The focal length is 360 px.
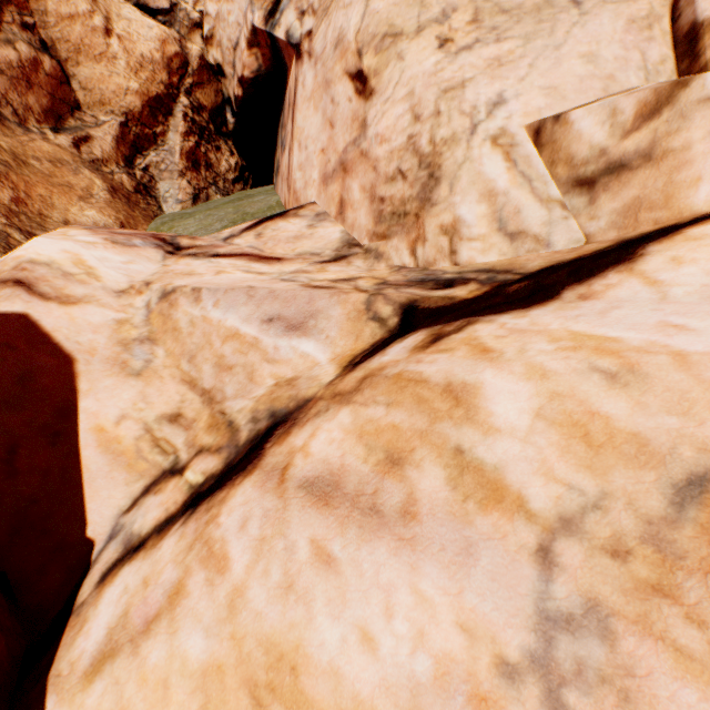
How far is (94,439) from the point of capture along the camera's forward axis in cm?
424

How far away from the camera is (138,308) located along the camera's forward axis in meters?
5.86

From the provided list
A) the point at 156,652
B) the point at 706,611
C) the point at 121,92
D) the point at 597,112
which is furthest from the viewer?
the point at 121,92

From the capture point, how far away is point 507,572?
1.97 m

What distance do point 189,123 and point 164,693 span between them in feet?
52.8

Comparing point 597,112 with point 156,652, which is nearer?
point 156,652

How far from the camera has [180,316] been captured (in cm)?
549

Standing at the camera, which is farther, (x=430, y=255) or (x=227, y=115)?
(x=227, y=115)

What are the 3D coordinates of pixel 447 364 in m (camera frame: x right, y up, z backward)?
(0.74, -0.08, -2.85)

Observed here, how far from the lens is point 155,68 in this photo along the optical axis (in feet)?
38.2

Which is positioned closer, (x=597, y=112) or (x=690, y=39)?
(x=597, y=112)

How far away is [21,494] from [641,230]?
7.15 m

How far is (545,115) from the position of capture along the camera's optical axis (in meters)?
4.84

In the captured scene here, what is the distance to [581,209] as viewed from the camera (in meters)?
4.31

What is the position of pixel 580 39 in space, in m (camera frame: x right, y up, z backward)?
(3.32, 4.64, -5.21)

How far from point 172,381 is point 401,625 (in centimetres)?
423

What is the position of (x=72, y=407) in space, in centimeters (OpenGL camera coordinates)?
(-358, -67, -450)

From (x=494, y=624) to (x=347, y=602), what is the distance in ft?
2.72

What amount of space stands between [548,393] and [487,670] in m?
1.58

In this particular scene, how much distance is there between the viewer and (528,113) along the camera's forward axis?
192 inches

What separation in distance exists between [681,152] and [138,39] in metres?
14.8

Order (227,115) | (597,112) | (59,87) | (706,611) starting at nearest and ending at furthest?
(706,611), (597,112), (59,87), (227,115)

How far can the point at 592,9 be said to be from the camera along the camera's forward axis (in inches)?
212
